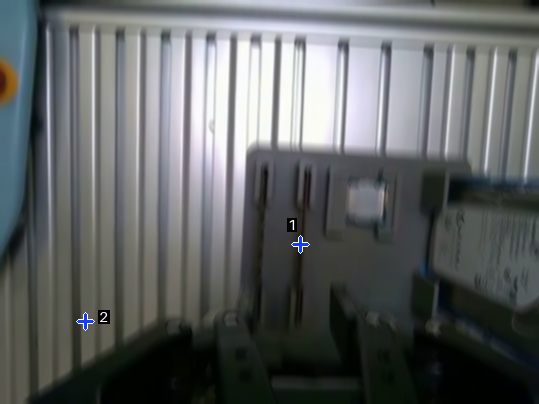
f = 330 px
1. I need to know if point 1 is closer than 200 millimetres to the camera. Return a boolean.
false
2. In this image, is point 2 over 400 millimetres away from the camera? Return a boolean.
false
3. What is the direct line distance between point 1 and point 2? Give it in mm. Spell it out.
two hundred fifteen millimetres
